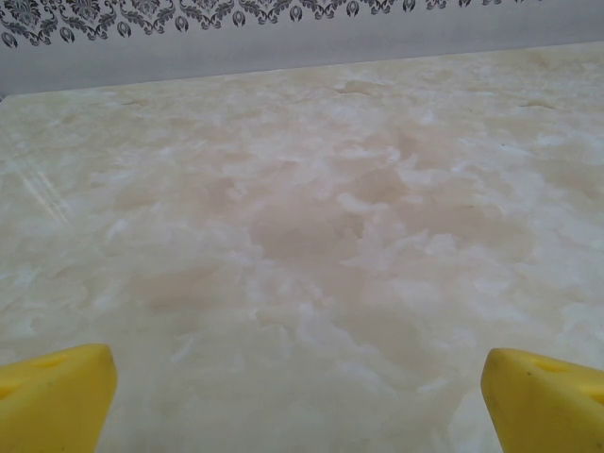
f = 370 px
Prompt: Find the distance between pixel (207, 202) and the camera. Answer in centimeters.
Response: 25.4

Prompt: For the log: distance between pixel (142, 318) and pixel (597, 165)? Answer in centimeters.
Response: 31.2

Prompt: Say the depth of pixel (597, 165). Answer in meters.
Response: 0.256

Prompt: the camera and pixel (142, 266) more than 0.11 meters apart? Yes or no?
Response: Yes.

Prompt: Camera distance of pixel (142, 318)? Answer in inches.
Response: 7.6

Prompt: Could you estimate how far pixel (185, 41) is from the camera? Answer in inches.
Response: 15.4

